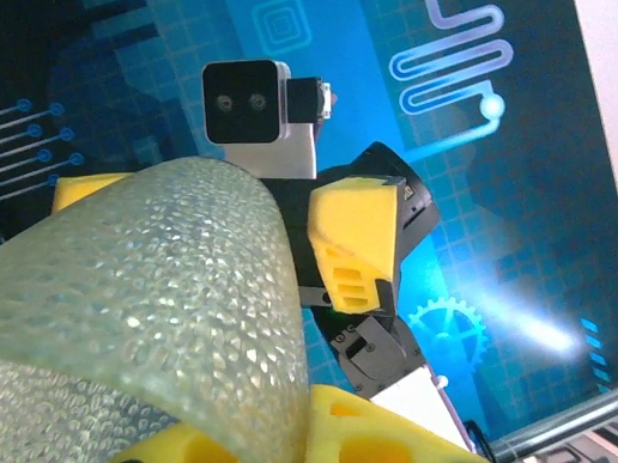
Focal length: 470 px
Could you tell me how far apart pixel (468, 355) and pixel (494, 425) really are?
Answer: ~13.8 centimeters
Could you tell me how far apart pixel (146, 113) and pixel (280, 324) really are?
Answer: ~65.0 centimeters
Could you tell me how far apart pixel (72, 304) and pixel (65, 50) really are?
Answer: ~70.5 centimeters
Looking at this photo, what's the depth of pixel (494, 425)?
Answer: ~80.4 centimeters
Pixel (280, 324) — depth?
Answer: ~8.5 centimeters
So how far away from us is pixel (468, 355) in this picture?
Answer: ~78.4 centimeters
